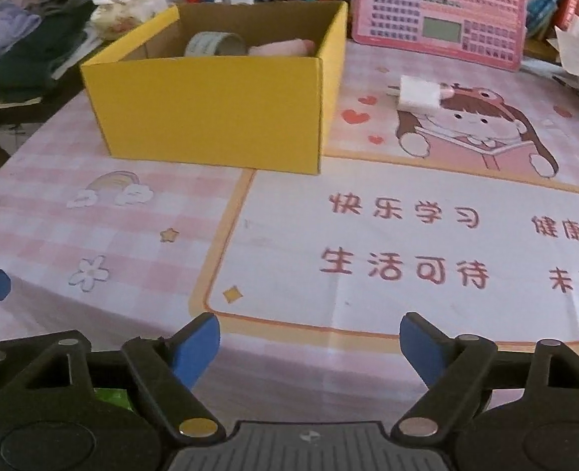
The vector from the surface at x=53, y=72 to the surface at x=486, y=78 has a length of 0.732 m.
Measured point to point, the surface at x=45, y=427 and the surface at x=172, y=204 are 0.297 m apart.
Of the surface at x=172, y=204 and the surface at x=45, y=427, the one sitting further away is the surface at x=172, y=204.
